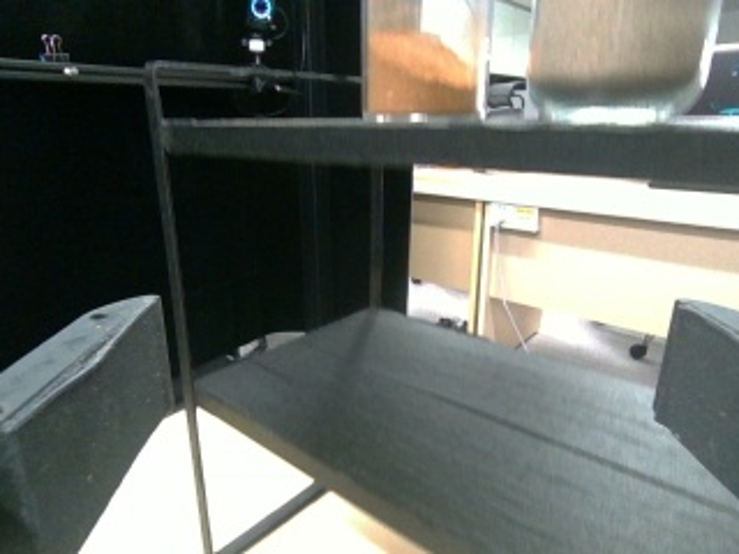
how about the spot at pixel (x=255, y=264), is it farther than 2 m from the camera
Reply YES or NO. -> NO
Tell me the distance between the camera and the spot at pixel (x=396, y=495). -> Looks like 0.23 m.
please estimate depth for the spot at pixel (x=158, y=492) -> Roughly 0.48 m.
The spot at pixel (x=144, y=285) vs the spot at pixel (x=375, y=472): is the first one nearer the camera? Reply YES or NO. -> NO
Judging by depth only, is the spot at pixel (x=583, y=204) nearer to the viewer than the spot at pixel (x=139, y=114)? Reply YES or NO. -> NO
